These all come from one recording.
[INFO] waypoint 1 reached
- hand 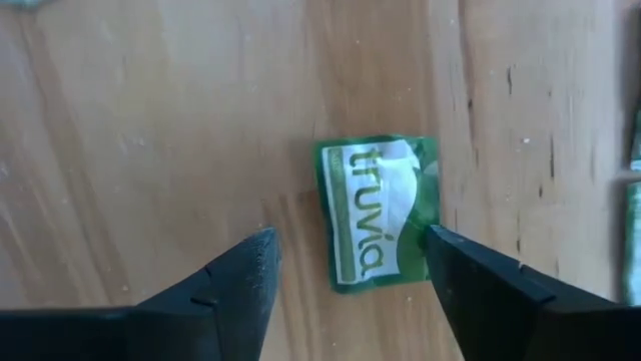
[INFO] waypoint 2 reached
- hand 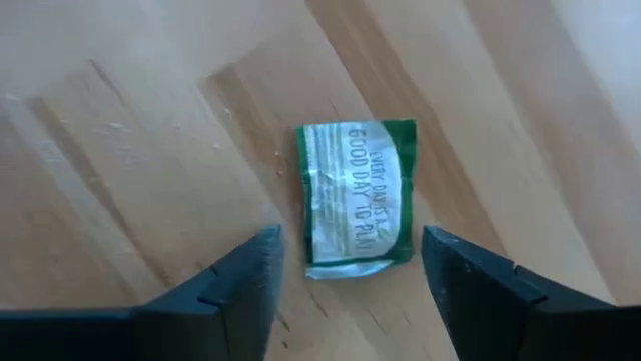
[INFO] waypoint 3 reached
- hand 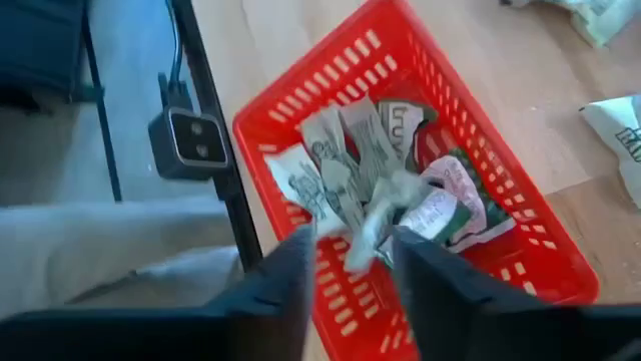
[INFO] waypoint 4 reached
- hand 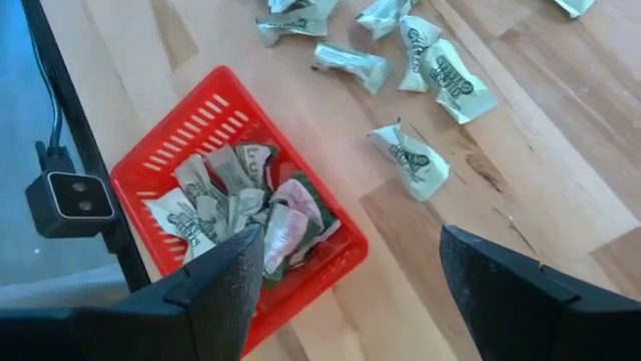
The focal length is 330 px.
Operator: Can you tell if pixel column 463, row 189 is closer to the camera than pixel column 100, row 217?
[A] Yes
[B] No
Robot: [A]
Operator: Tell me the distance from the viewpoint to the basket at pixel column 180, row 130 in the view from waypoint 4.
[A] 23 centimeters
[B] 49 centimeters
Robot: [A]
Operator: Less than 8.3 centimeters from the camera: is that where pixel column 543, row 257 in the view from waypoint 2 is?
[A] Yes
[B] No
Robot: [B]
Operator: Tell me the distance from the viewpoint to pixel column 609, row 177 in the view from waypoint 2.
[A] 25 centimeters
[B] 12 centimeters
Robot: [B]
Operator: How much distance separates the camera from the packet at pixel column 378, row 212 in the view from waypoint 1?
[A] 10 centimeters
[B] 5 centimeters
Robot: [A]
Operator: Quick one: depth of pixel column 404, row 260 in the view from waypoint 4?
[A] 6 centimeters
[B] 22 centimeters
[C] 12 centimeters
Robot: [B]
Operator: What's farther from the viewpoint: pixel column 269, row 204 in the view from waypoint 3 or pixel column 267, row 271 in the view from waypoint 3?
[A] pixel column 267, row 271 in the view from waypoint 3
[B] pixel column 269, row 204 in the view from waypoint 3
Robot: [B]
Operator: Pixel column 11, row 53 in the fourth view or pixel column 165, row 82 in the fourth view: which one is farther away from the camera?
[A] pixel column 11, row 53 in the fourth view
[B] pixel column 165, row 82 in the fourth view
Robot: [A]
